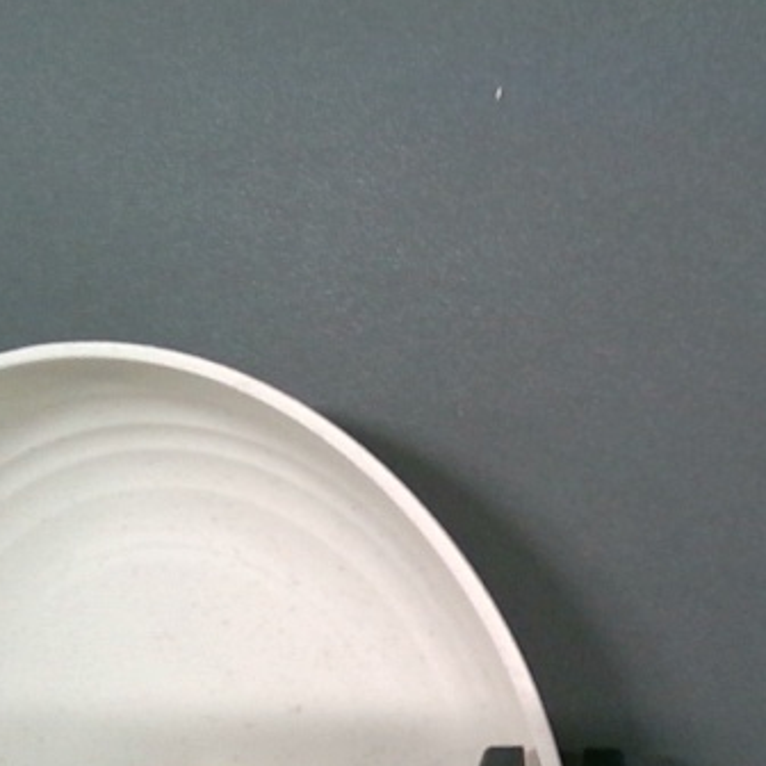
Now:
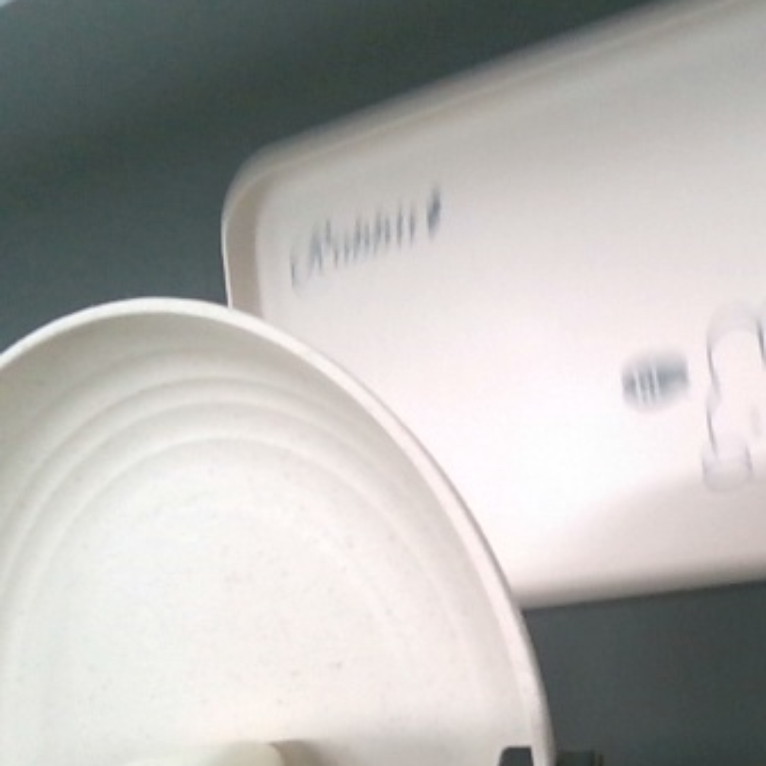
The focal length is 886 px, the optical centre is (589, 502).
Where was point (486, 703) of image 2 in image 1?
moved
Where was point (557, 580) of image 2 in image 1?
out of view
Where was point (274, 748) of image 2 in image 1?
moved
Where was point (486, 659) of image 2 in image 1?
moved
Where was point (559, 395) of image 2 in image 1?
out of view
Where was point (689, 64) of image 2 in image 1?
out of view
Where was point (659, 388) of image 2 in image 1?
out of view
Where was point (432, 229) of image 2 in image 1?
out of view
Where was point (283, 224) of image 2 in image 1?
out of view
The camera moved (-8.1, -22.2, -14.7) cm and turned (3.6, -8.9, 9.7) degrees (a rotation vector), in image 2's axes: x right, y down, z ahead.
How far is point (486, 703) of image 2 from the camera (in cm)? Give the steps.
In image 1: it moved, so can't triangulate
Estimated depth ≈ 16.0 cm
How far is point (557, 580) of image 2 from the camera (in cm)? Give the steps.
In image 1: out of view, so can't triangulate
Estimated depth ≈ 36.4 cm
